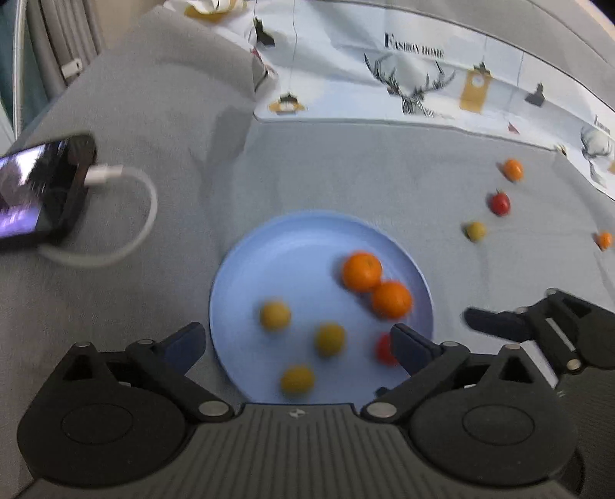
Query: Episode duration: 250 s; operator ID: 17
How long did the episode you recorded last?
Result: 250 s
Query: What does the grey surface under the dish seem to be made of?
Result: It seems to be made of woven fabric.
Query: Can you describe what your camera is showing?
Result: Black gripper fingers are over a round, pale blue plate holding small red, orange and yellow round items, with more of them scattered on grey fabric and a dark device with a white cable to the left.
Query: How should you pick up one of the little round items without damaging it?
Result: Close the gripper gently around it and use only light force, since it could be squashed or roll away.
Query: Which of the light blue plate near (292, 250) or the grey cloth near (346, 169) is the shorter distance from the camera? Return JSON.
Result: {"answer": "light blue plate"}
